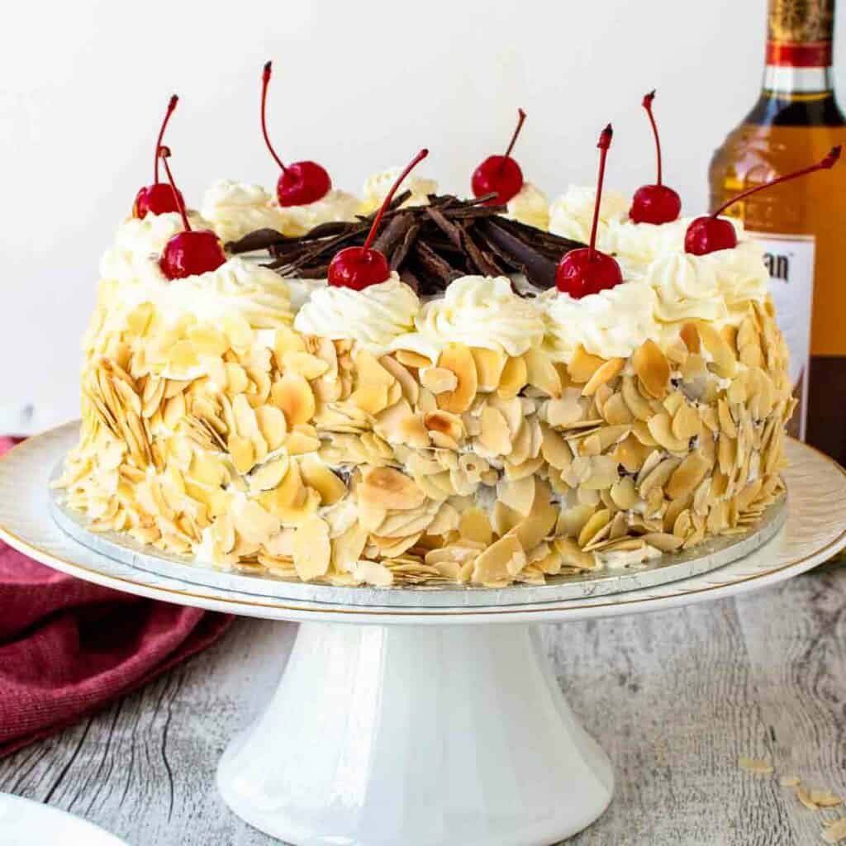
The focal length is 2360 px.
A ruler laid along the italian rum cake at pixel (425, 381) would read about 0.230m.
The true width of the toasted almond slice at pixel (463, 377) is 0.013m.
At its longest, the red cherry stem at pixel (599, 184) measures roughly 0.044m.
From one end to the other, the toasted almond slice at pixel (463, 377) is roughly 0.022m.
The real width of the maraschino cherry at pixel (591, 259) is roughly 0.018m.
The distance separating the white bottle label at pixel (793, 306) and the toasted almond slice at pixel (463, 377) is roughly 0.354m.
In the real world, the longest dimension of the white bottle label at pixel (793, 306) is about 0.093m.
